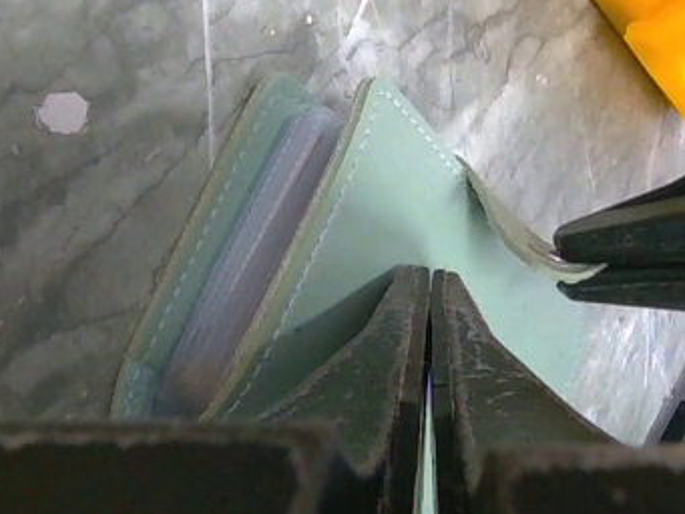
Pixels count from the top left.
Question: Please tell me the depth of point <185, 45> as seen from the camera.
Answer: 13.7 cm

Question: Let me know whether point <515, 320> is farther from the camera than 8 cm.
Answer: yes

Question: what is distance of point <457, 9> to the camera
Answer: 19.4 cm

Question: depth of point <404, 217>
Answer: 14.8 cm

Question: So how far away from us is point <673, 336> in this picture?
Answer: 34.9 cm

Question: camera to point <223, 173> distance pls
Answer: 14.6 cm

Question: depth of point <318, 91>
Answer: 16.2 cm

